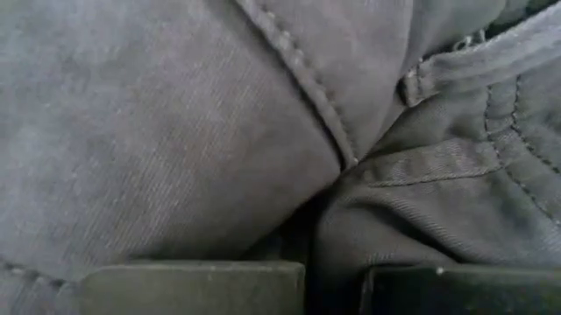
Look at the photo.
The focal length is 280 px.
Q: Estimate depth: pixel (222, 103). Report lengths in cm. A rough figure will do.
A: 6 centimeters.
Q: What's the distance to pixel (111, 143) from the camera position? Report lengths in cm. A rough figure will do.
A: 6 centimeters.
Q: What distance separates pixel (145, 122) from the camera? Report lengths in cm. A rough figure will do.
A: 6 centimeters.
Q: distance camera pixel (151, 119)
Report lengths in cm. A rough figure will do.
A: 6 centimeters.
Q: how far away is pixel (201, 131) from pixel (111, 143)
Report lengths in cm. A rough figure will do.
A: 2 centimeters.
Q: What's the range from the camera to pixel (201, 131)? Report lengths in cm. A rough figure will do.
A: 6 centimeters.
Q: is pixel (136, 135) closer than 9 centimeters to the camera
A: Yes.
